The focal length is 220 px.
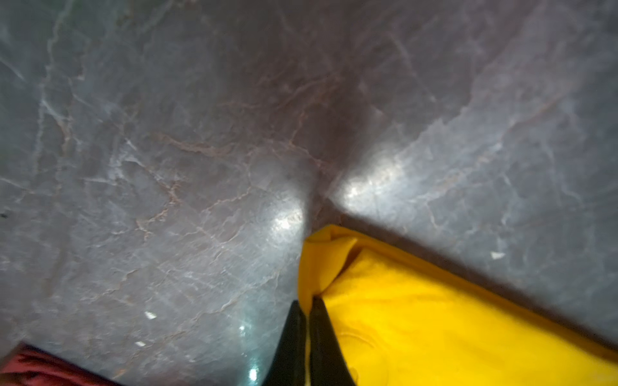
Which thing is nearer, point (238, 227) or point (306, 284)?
point (306, 284)

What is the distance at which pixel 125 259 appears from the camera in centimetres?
13.2

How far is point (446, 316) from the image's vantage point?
0.11m

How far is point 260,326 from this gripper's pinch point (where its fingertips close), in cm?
8.0

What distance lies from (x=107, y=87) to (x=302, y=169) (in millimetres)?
81

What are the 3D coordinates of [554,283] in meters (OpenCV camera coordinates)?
(0.130, 0.046, 0.113)

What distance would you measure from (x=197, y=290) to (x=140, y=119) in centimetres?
10.2

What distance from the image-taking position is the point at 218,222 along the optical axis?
4.38 inches

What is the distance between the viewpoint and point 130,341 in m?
0.18

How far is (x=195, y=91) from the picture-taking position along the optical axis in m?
0.08

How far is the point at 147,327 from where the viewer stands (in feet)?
0.56

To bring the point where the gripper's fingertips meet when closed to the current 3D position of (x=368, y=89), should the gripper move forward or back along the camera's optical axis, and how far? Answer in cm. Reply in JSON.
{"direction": "back", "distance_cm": 1.9}

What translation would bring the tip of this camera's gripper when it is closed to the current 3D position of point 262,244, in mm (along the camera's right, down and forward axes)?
(-23, -23, 21)

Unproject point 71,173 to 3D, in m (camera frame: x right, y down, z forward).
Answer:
(-0.112, -0.008, 0.104)

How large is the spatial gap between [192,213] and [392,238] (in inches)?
3.97

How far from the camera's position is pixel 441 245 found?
107mm

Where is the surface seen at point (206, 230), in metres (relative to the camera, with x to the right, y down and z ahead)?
(-0.052, 0.020, 0.115)

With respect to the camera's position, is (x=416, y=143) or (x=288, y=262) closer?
(x=416, y=143)

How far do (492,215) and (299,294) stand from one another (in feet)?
0.30

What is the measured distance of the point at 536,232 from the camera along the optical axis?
3.91 inches

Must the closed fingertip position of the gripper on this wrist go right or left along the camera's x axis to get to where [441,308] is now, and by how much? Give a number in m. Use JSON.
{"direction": "right", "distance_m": 0.070}

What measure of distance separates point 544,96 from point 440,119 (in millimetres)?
32

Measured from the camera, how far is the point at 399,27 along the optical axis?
6.7 centimetres

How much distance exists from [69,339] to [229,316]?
0.16 m

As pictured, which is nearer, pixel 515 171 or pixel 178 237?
pixel 515 171
